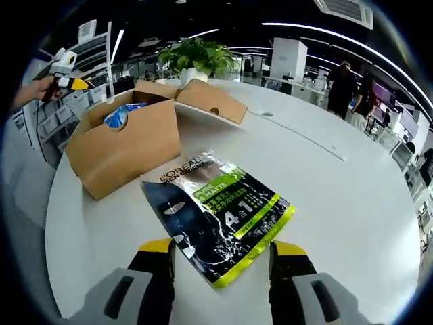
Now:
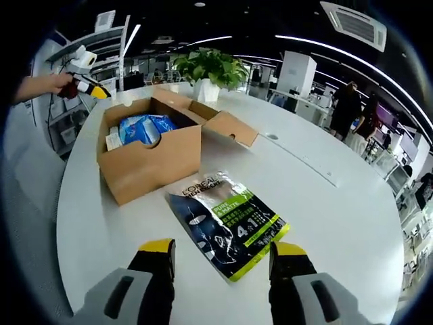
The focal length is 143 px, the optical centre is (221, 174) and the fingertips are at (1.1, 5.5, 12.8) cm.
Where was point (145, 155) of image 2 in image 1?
[113, 139]
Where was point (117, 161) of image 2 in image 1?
[83, 149]
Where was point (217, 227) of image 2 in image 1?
[198, 215]
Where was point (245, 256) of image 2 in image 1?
[237, 251]
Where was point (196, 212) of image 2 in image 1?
[174, 199]
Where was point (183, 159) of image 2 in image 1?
[158, 140]
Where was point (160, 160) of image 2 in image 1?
[132, 144]
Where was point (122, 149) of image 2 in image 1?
[87, 135]
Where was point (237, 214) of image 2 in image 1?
[224, 197]
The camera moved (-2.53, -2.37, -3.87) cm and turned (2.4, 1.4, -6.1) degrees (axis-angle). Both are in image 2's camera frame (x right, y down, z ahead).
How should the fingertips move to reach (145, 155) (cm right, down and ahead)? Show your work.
Same point in image 1: (113, 139)
Lens distortion: too large to triangulate
Depth by eye ≈ 16.3 cm
Right of the camera ≈ -9.7 cm
Down from the camera ≈ -2.4 cm
From the fingertips = (right, down, depth) − fingertips = (-9.7, -2.4, 16.3) − (1.1, 5.5, 12.8) = (-10.8, -7.9, 3.5) cm
If I closed now, would that point be between the fingertips? no
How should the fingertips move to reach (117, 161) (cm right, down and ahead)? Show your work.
Same point in image 1: (83, 149)
Lens distortion: too large to triangulate
Depth by eye ≈ 13.9 cm
Right of the camera ≈ -12.6 cm
Down from the camera ≈ -1.5 cm
From the fingertips = (right, down, depth) − fingertips = (-12.6, -1.5, 13.9) − (1.1, 5.5, 12.8) = (-13.7, -7.0, 1.1) cm
If I closed now, would that point be between the fingertips? no
